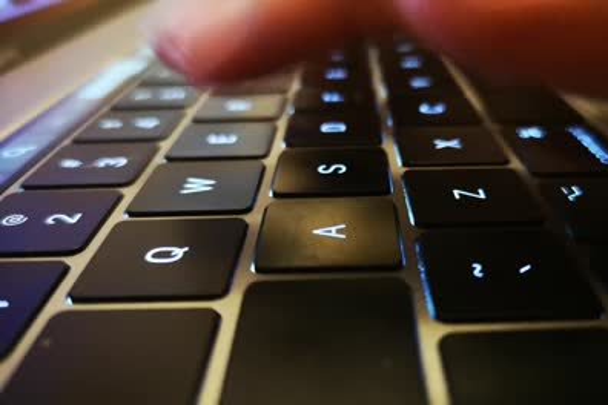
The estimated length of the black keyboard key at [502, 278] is 0.016 meters.
